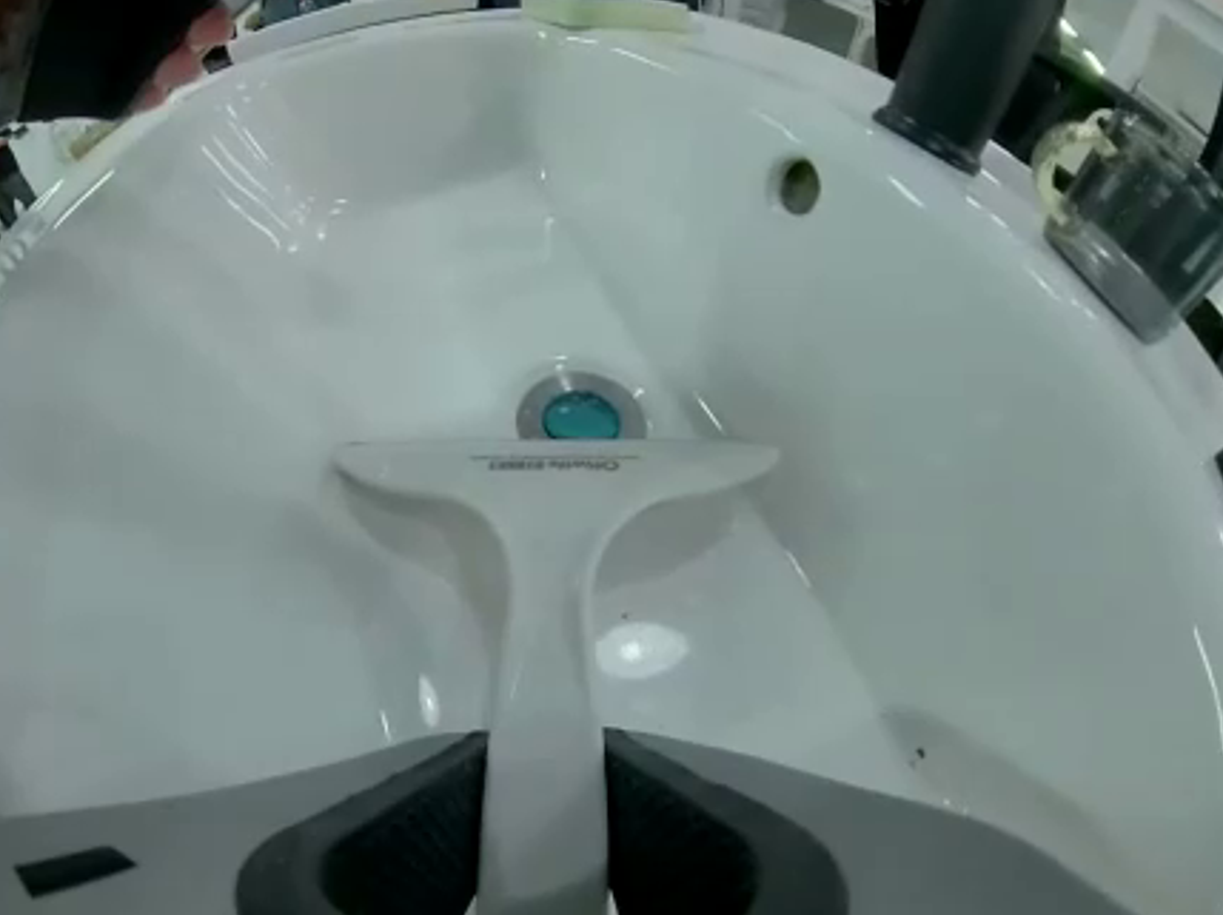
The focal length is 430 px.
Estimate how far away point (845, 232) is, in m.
0.107
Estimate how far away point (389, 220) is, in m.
0.238
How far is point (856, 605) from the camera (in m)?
0.136
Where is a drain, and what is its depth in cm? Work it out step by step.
Pixel: (571, 403)
Endpoints: (523, 404), (637, 404)
Apparent size = 637 − 523 = 114 px
True size ≈ 5.3 cm
Depth = focal length × true size / apparent size = 430 × 5.3 / 114 = 20.0 cm
